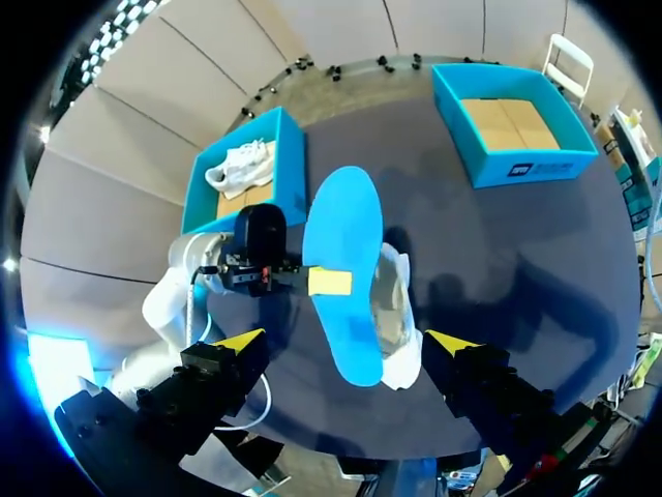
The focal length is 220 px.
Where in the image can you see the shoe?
(401, 316)

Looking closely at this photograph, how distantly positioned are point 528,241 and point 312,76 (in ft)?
8.219

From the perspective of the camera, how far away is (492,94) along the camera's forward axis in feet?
1.318

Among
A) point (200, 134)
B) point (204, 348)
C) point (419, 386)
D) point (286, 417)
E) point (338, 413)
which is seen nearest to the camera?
point (204, 348)

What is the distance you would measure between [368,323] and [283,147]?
1.449 feet

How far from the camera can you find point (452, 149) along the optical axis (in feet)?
1.469

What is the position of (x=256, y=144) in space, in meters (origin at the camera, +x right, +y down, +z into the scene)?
(-0.250, -0.306, 0.514)

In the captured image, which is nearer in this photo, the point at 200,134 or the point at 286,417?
the point at 286,417

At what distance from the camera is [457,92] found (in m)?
0.426

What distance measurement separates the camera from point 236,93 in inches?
66.13

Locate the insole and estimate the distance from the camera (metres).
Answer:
(348, 223), 0.217 metres

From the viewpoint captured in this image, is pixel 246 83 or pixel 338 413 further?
pixel 246 83

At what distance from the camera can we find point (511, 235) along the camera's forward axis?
37.6 cm

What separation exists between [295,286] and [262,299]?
1.263ft

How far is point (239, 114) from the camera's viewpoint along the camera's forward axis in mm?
1898

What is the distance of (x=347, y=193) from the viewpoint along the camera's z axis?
0.222 meters

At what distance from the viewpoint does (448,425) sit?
34.3 centimetres

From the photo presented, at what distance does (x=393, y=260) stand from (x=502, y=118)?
1.750ft

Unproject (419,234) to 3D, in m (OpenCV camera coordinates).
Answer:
(0.156, -0.043, 0.446)
